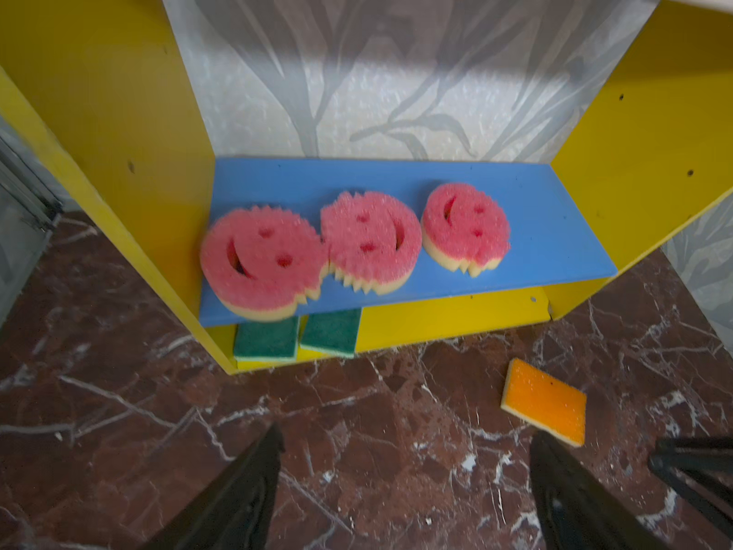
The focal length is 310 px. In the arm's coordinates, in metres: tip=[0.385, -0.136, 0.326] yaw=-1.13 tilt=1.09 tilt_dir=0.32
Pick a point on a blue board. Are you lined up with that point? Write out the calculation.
Blue board: at (557, 253)
Spot straight below the gripper: (338, 494)
Error right in the image ≈ 0.247 m
Error up in the image ≈ 0.240 m
Image right, in the arm's axes = (cos(yaw), sin(yaw)) = (cos(-1.13), sin(-1.13)) = (0.427, -0.904)
Image up, in the arm's axes = (-sin(yaw), cos(yaw)) = (0.904, 0.427)
Move = error right × image right + error up × image up = 0.247 × (0.427, -0.904) + 0.240 × (0.904, 0.427) = (0.322, -0.121) m
Goal = tip + move = (0.385, -0.136) + (0.322, -0.121) = (0.707, -0.257) m
Distance to move = √(0.322² + (-0.121)²) = 0.344 m
Lined up (within 0.02 m)? 0.344 ≥ 0.02, so no
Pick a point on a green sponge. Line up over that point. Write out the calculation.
Green sponge: at (330, 331)
Spot straight below the gripper: (338, 494)
Error right in the image ≈ -0.031 m
Error up in the image ≈ 0.166 m
Image right, in the arm's axes = (cos(yaw), sin(yaw)) = (cos(-1.13), sin(-1.13)) = (0.427, -0.904)
Image up, in the arm's axes = (-sin(yaw), cos(yaw)) = (0.904, 0.427)
Move = error right × image right + error up × image up = -0.031 × (0.427, -0.904) + 0.166 × (0.904, 0.427) = (0.137, 0.099) m
Goal = tip + move = (0.385, -0.136) + (0.137, 0.099) = (0.522, -0.037) m
Distance to move = √(0.137² + 0.099²) = 0.169 m
Already lined up (within 0.02 m)? 0.169 ≥ 0.02, so no
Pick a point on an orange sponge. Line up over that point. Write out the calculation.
Orange sponge: at (541, 399)
Spot straight below the gripper: (338, 494)
Error right in the image ≈ 0.268 m
Error up in the image ≈ 0.101 m
Image right, in the arm's axes = (cos(yaw), sin(yaw)) = (cos(-1.13), sin(-1.13)) = (0.427, -0.904)
Image up, in the arm's axes = (-sin(yaw), cos(yaw)) = (0.904, 0.427)
Move = error right × image right + error up × image up = 0.268 × (0.427, -0.904) + 0.101 × (0.904, 0.427) = (0.206, -0.199) m
Goal = tip + move = (0.385, -0.136) + (0.206, -0.199) = (0.591, -0.335) m
Distance to move = √(0.206² + (-0.199)²) = 0.286 m
Already lined up (within 0.02 m)? 0.286 ≥ 0.02, so no
